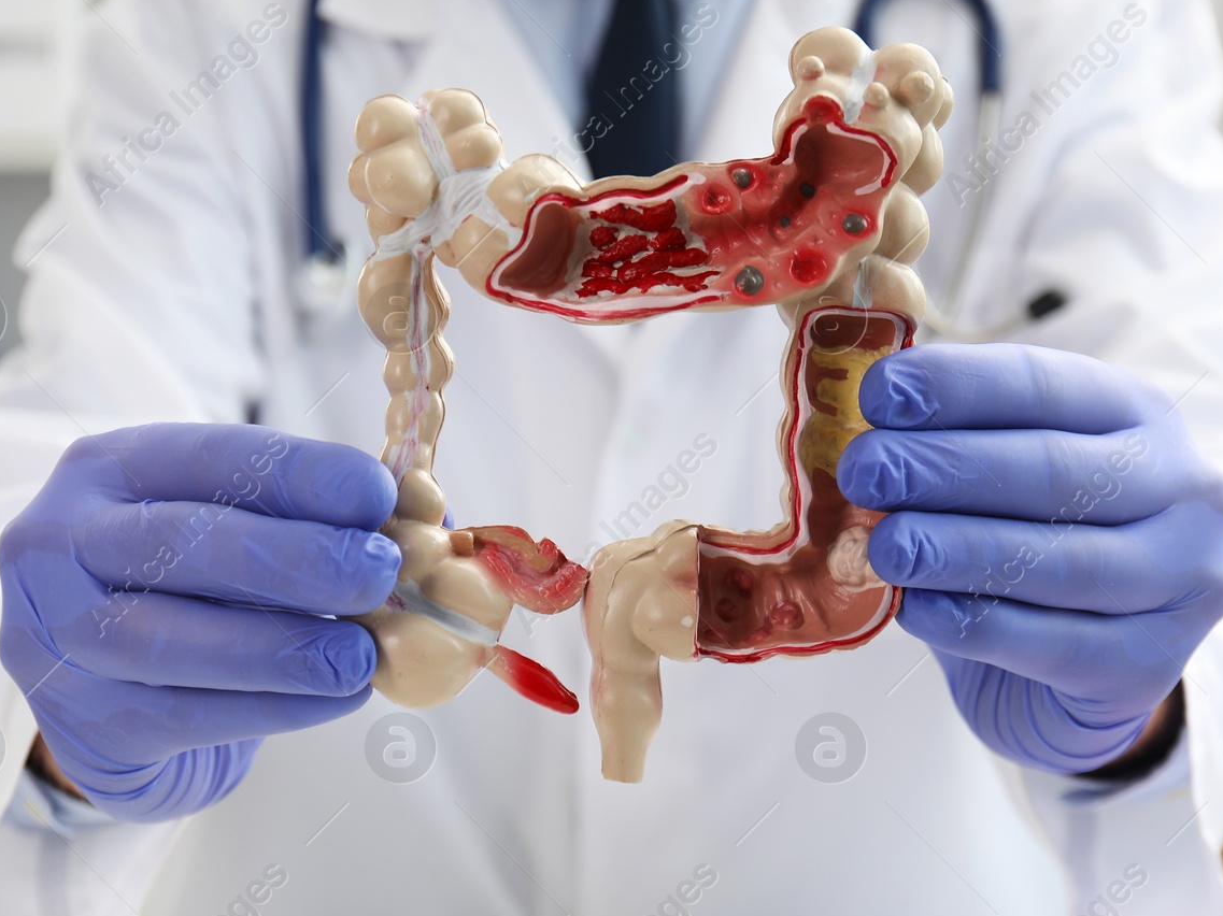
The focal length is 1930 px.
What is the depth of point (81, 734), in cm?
49.9
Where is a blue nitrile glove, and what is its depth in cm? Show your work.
Pixel: (1042, 540)
Opposite edges: (939, 344), (1141, 729)
Span in pixels = √((1141 − 939)² + (729 − 344)²) = 435 px
Physical span ≈ 10.8 cm
Distance from the camera = focal length × physical span / span in pixels = 1930 × 10.8 / 435 = 47.9 cm
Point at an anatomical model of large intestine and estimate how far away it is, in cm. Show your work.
Pixel: (634, 270)
Opposite edges: (432, 703), (814, 32)
Span in pixels = √((814 − 432)² + (703 − 32)²) = 772 px
Physical span ≈ 17.8 cm
Distance from the camera = focal length × physical span / span in pixels = 1930 × 17.8 / 772 = 44.5 cm
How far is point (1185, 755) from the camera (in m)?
0.53
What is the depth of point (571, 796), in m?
0.65
